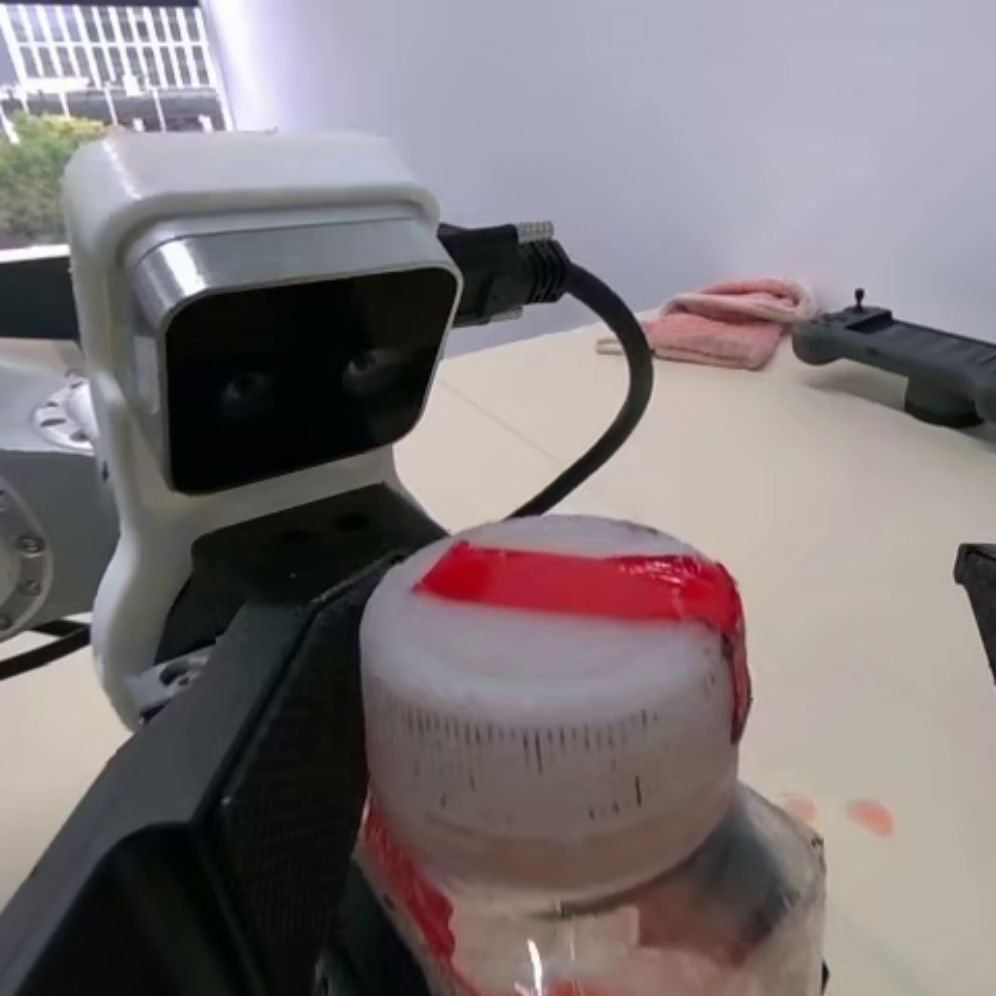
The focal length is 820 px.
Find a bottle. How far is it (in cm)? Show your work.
Pixel: (565, 841)
Endpoints: (368, 756), (737, 756)
Apparent size = 737 - 368 = 369 px
True size ~ 3.8 cm
Depth = focal length * true size / apparent size = 820 * 3.8 / 369 = 8.4 cm
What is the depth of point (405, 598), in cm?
8.2
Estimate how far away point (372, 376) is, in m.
0.130
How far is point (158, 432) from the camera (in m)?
0.118
